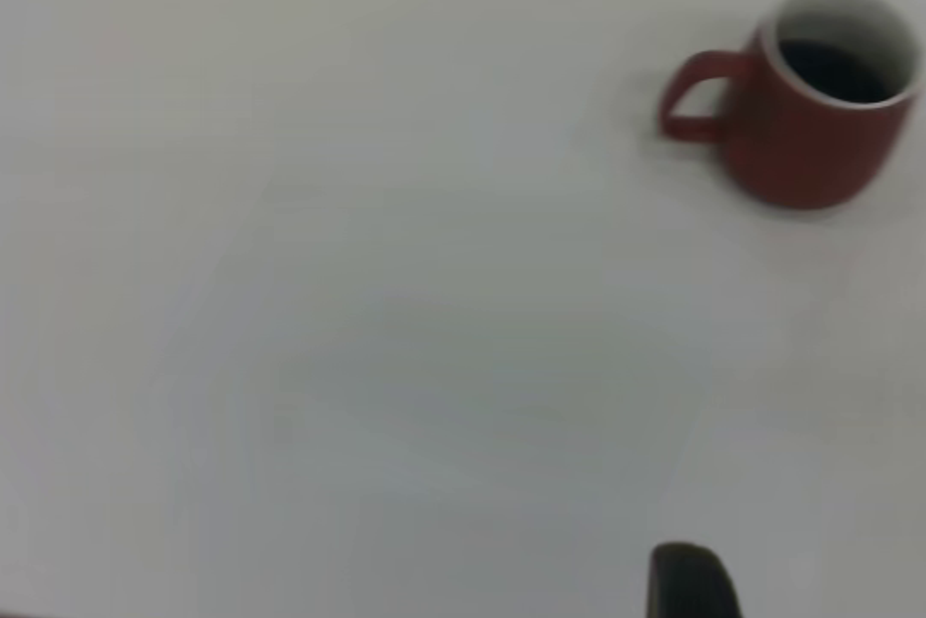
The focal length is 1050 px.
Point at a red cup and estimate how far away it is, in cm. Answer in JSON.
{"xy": [813, 108], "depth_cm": 49.6}
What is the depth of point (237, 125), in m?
0.576
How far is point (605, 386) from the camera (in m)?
0.525
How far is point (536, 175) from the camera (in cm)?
57.5
